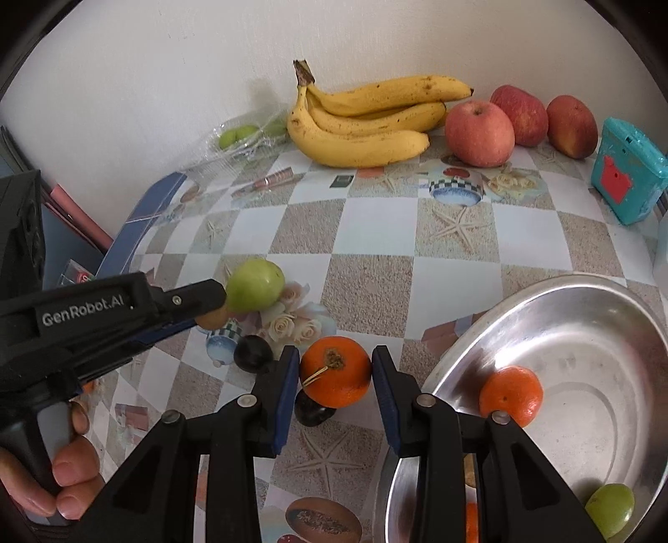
the surface at (437, 464) distance from lens (cm) = 5
the surface at (246, 78) camera range (cm) = 30
estimated 3D distance, the surface at (372, 98) to the surface at (246, 78) (cm) = 24
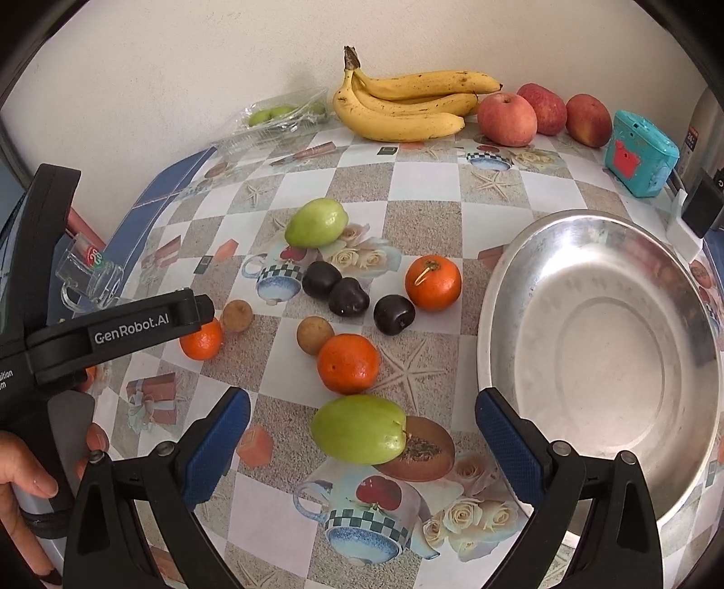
the surface at (596, 360) distance from lens (cm) = 14
the surface at (501, 501) camera range (cm) = 12
estimated 3D distance, the surface at (256, 501) to the surface at (596, 360) (cm) = 25
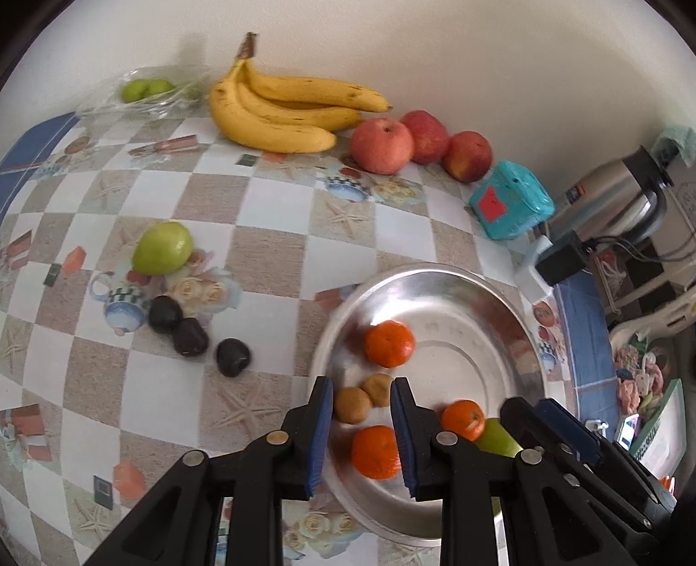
the surface at (380, 209) distance from lens (cm) = 30
the surface at (481, 381) camera range (cm) = 24
estimated 3D distance, the surface at (380, 209) to the surface at (292, 404) (cm) = 21
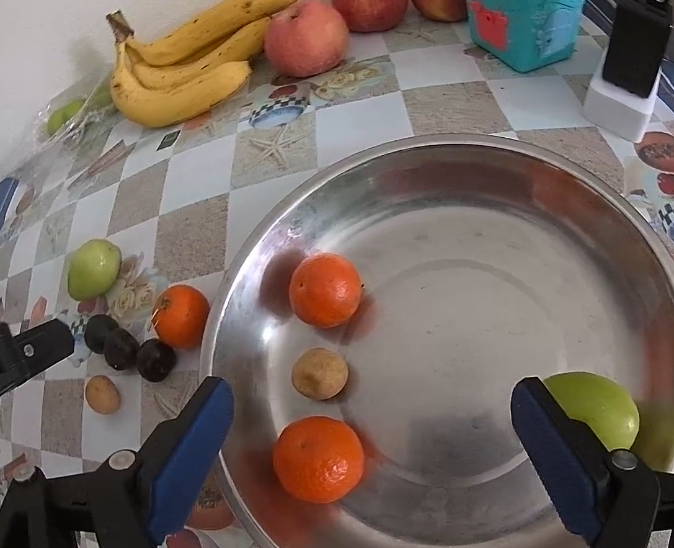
the surface at (414, 393) distance from lens (cm) = 17
the surface at (424, 498) camera range (cm) = 15
estimated 3D distance, the surface at (156, 264) to the surface at (324, 467) (cm) = 19
